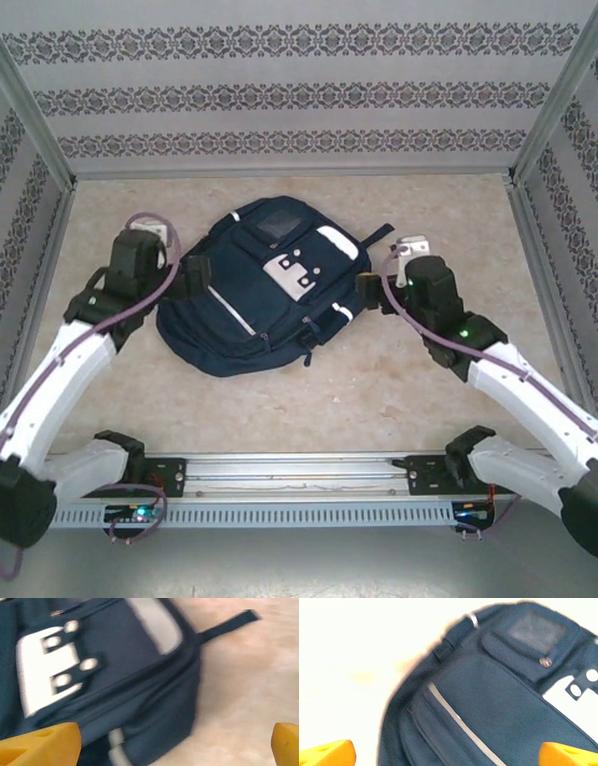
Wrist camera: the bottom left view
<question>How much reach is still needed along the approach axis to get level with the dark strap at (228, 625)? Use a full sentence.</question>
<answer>Along where the gripper points, the separation between its tips and the dark strap at (228, 625) is 28.1 cm.</answer>
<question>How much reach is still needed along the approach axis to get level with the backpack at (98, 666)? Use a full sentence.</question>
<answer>Along where the gripper points, the separation between its tips and the backpack at (98, 666) is 13.7 cm.</answer>
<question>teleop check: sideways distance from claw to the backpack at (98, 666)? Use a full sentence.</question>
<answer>The off-center distance of the backpack at (98, 666) from the gripper centerline is 8.4 cm to the left.</answer>
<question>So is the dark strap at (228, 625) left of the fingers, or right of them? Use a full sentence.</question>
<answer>For alignment with the dark strap at (228, 625), the direction of travel is right.</answer>
